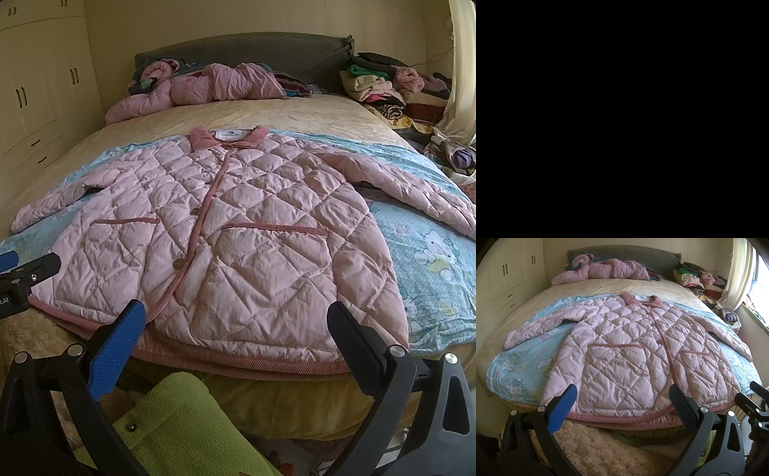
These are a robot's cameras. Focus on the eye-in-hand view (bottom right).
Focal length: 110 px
Give me the range from the camera to pixel <572, 370>. In cm, please. Answer: Pixel <572, 370> sits about 23 cm away.
Give me the range from the camera to the fluffy rug at <604, 445>. In cm, please. Answer: The fluffy rug at <604, 445> sits about 15 cm away.
Give me the range from the camera to pixel <715, 333>. In cm, please. Answer: Pixel <715, 333> sits about 39 cm away.
Give me the range from the camera to the pink quilted jacket at <622, 351>. In cm, please. Answer: The pink quilted jacket at <622, 351> sits about 27 cm away.
Give me the range from the camera to pixel <563, 437>. In cm, please. Answer: Pixel <563, 437> sits about 13 cm away.
Give me the range from the camera to pixel <551, 279>. In cm, please. Answer: Pixel <551, 279> sits about 188 cm away.
How far from the pink quilted jacket at <622, 351> is the fluffy rug at <604, 445> in cm? Answer: ~21 cm
